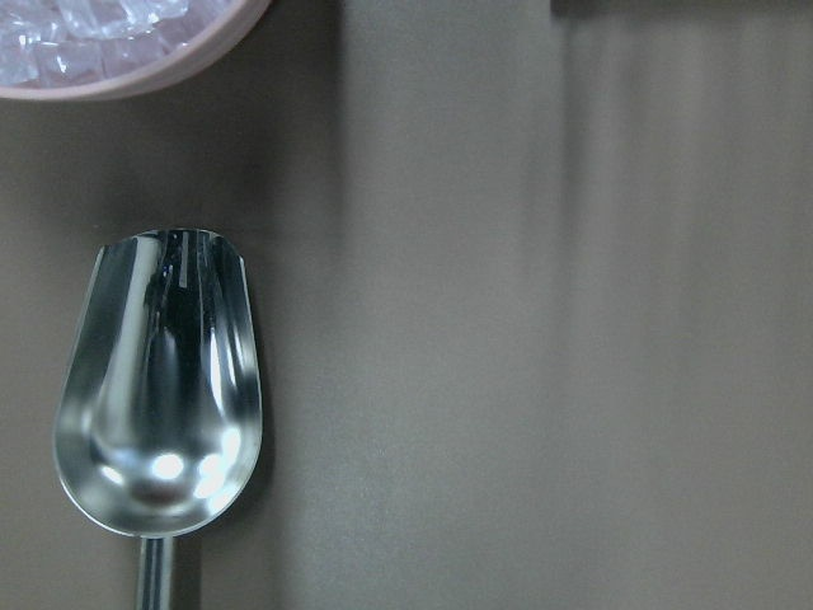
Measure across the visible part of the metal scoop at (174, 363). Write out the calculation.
True size ≈ 15.4 cm
Edges: (133, 535), (207, 232)
Size in pixels = sqrt((207 - 133)^2 + (535 - 232)^2) = 312 px
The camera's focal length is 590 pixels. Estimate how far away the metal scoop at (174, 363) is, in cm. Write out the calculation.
Depth = focal length * true size / size in pixels = 590 * 15.4 / 312 = 29.1 cm
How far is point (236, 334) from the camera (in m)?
0.303
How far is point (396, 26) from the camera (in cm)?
30.4
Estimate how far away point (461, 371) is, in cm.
32.6
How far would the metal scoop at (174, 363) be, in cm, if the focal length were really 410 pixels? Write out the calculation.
Depth = focal length * true size / size in pixels = 410 * 15.4 / 312 = 20.2 cm
